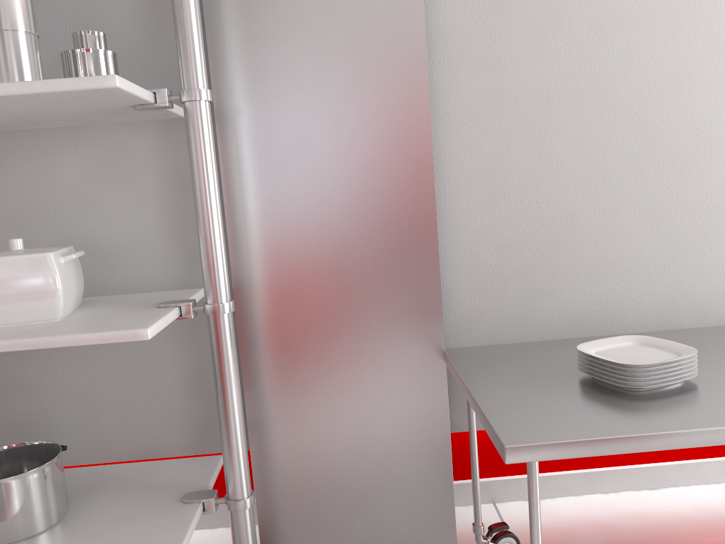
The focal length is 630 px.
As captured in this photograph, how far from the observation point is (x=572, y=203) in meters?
1.88

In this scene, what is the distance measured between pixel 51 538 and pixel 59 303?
56 centimetres

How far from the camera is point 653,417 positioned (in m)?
1.25

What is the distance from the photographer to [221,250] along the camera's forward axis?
1529 mm

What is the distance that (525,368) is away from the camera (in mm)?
1625

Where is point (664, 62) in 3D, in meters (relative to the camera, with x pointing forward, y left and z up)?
(1.83, -0.88, 0.61)

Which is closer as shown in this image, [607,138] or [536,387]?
[536,387]

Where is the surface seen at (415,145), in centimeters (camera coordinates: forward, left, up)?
(177, -15, 35)

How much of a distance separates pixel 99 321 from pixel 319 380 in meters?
0.67

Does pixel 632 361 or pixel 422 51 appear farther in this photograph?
pixel 422 51

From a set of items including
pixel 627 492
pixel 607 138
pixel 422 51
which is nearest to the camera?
pixel 422 51

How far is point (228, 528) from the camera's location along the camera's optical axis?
7.44 feet

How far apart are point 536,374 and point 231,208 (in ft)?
3.07

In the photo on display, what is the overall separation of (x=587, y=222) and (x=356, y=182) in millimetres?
708

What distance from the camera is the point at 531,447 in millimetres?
1168

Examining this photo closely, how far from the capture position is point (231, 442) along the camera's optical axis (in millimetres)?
1582

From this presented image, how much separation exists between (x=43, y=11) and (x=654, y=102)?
1.76m

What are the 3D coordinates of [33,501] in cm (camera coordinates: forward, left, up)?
(150, 78, -55)

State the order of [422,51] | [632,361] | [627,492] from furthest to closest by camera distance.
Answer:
[627,492] → [422,51] → [632,361]

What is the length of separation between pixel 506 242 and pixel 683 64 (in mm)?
723

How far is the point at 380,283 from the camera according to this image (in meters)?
1.82

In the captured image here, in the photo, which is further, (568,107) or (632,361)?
(568,107)

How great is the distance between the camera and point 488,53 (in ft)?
5.94
